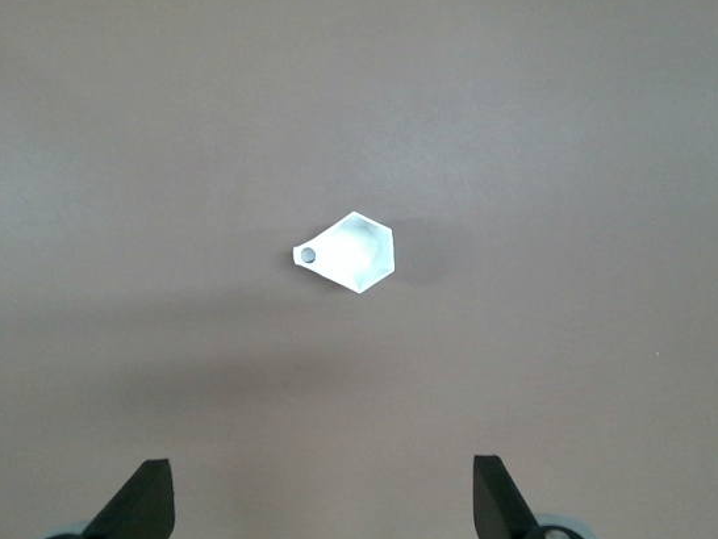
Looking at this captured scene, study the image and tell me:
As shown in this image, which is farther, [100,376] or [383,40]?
[100,376]

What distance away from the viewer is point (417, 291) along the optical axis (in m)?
0.64

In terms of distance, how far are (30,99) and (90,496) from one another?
20.34 inches

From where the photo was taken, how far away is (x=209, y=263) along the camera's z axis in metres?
0.64

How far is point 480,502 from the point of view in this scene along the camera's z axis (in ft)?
0.52

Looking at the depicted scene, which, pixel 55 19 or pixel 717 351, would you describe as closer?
pixel 55 19

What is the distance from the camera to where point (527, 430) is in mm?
658

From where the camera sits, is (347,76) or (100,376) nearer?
(347,76)

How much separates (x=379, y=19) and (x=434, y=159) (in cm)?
17.6

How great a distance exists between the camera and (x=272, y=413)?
65.8 centimetres

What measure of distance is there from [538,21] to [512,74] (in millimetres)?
66

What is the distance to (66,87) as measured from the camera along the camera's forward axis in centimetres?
61.4

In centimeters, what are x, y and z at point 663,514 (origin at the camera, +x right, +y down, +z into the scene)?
(40.8, 32.9, 67.0)

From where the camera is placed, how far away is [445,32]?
0.60 meters

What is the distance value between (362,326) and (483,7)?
40.8cm

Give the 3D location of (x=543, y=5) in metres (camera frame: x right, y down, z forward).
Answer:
(0.216, -0.309, 0.600)

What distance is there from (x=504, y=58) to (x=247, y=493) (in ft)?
2.10

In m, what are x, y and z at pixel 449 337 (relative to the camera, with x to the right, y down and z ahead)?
(0.114, 0.086, 0.645)

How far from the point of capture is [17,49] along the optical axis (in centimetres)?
60.9

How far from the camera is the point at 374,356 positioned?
2.131 feet

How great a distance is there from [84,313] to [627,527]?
0.77m
